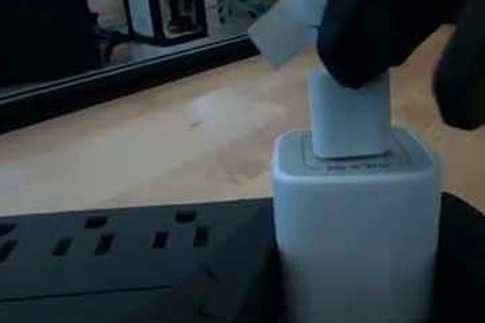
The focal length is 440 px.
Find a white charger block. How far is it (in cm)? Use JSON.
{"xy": [354, 203], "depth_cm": 8.1}
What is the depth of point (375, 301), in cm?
8.4
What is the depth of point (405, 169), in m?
0.08
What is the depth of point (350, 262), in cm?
8.4
